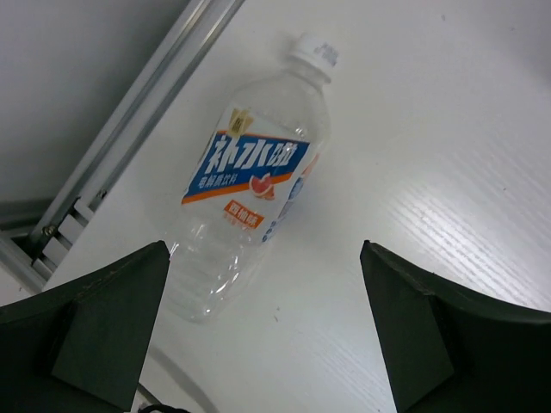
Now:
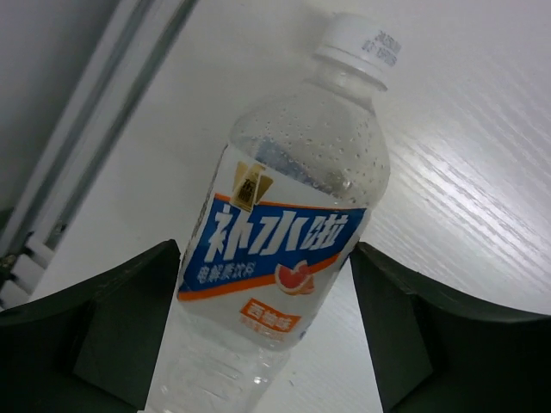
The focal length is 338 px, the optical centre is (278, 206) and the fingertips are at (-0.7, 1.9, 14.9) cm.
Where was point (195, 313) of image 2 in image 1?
[193, 212]
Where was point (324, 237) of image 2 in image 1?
[282, 158]
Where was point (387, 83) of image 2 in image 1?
[331, 77]
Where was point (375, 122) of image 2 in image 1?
[322, 98]
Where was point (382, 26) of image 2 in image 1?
[327, 40]
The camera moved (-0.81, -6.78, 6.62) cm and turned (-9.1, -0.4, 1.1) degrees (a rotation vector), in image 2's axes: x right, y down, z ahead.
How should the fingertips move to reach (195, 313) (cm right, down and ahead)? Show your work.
Same point in image 1: (193, 212)
Lens distortion: small
Corrected for the turn = (193, 212) rotated by (9.1, 0.4, -1.1) degrees = (194, 160)
Shift in y = 160 - 313 = -153 px
Pixels from centre = 160 - 206 = -46 px
Depth = (focal length * move down - pixels from centre * move ahead) / shift = (338 * (-6.78) - (-46) * 6.62) / (-153) = (-2291.64 - (-304.52)) / (-153) = -1987.12 / (-153) = 13.0 cm
Right of the camera = (x - centre x) * depth / focal length = (195 - 278) * 13.0 / 338 = -3.2 cm
Down from the camera = (y - centre y) * depth / focal length = (313 - 206) * 13.0 / 338 = 4.1 cm
Offset = (right, down, depth) - fingertips = (-3.2, 4.1, 13.0) - (-0.7, 1.9, 14.9) = (-2.5, 2.2, -1.9) cm
Is that point where the fingertips would close? maybe
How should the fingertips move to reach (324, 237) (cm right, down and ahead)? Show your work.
Same point in image 1: (282, 158)
Lens distortion: small
Corrected for the turn = (282, 158) rotated by (9.1, 0.4, -1.1) degrees = (283, 101)
Shift in y = 101 - 237 = -136 px
Pixels from centre = 101 - 206 = -105 px
Depth = (focal length * move down - pixels from centre * move ahead) / shift = (338 * (-6.78) - (-105) * 6.62) / (-136) = (-2291.64 - (-695.1)) / (-136) = -1596.54 / (-136) = 11.7 cm
Right of the camera = (x - centre x) * depth / focal length = (324 - 278) * 11.7 / 338 = 1.6 cm
Down from the camera = (y - centre y) * depth / focal length = (237 - 206) * 11.7 / 338 = 1.1 cm
Offset = (right, down, depth) - fingertips = (1.6, 1.1, 11.7) - (-0.7, 1.9, 14.9) = (2.3, -0.8, -3.2) cm
Is that point where the fingertips would close? no
